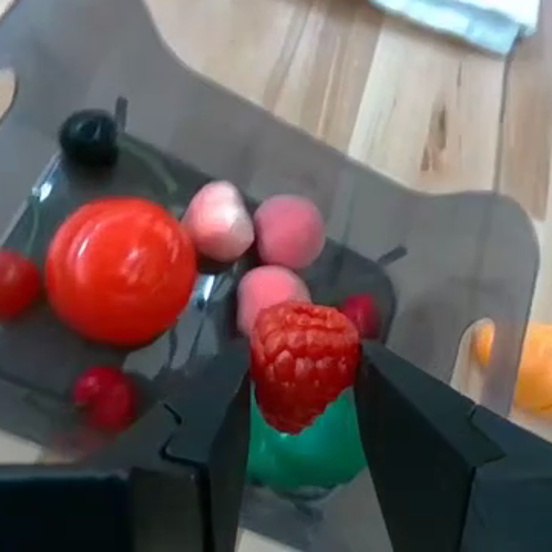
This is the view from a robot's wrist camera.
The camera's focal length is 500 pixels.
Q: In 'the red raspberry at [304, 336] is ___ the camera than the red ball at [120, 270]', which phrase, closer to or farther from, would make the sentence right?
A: closer to
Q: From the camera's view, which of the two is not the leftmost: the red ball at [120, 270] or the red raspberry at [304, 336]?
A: the red raspberry
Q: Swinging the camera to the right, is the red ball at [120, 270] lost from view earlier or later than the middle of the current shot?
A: earlier
